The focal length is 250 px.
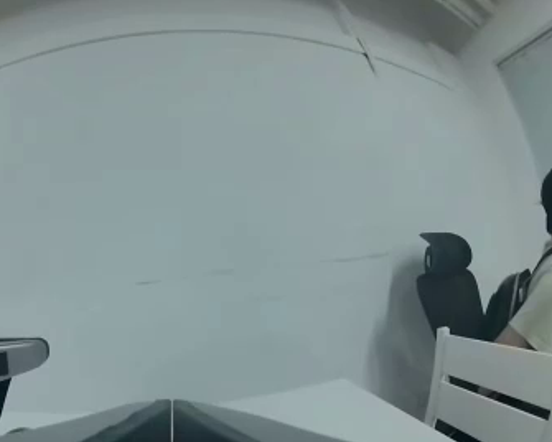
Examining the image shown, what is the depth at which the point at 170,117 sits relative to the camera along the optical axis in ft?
2.83

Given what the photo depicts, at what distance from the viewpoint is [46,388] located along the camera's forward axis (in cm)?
45.6

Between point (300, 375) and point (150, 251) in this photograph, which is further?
point (300, 375)

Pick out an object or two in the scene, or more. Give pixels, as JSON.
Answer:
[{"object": "white chair", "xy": [503, 390]}]

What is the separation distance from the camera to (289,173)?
3.250 feet

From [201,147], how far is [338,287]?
2.359ft

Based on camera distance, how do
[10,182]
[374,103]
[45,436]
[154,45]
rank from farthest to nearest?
[374,103] → [154,45] → [10,182] → [45,436]

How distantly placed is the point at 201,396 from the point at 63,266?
655 mm

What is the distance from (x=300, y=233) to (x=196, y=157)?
1.504ft

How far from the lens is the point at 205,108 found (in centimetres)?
92.6

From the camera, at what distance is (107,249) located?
664mm

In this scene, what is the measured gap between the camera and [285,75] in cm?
112.5

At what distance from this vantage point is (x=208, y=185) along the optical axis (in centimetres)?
85.2

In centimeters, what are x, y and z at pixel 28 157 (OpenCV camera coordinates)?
(-84.3, -29.3, 61.5)

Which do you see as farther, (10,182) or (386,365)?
(386,365)

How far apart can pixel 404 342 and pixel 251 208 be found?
2.933ft

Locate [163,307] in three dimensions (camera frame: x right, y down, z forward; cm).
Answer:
(-34.3, 27.1, 69.5)

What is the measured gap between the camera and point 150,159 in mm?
794
